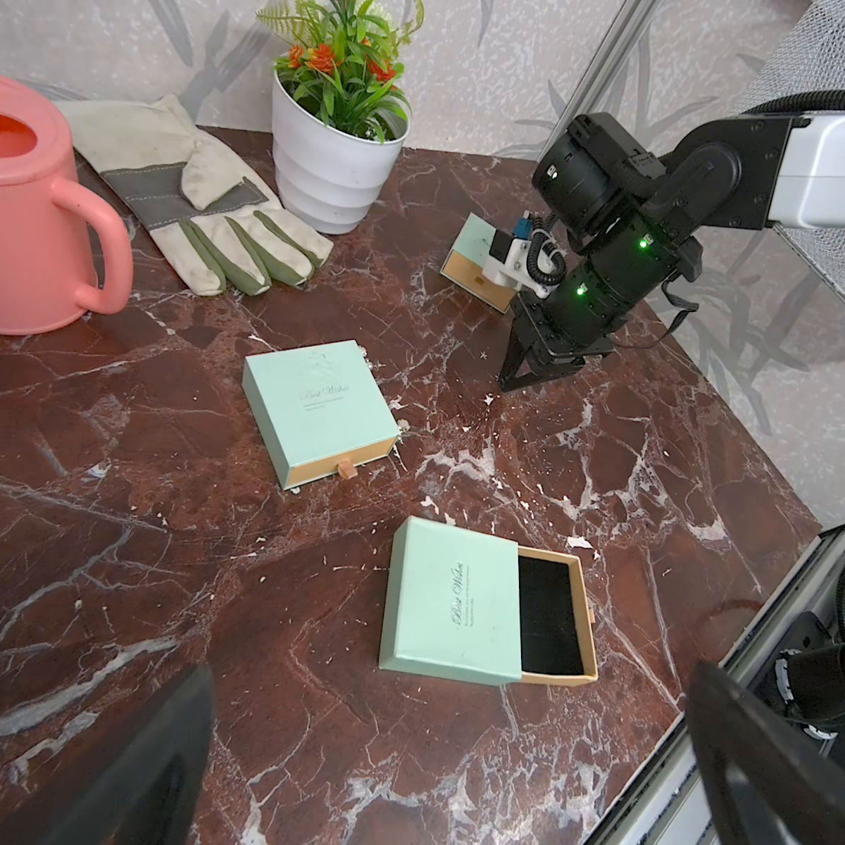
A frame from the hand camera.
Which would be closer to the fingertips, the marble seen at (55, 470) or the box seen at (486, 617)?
box
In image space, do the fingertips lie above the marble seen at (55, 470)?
no
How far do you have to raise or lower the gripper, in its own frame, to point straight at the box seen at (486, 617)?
6.9 inches down
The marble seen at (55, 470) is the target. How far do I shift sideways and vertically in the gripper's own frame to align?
9.7 inches to the left; 2.8 inches down
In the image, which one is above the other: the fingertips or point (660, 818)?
the fingertips
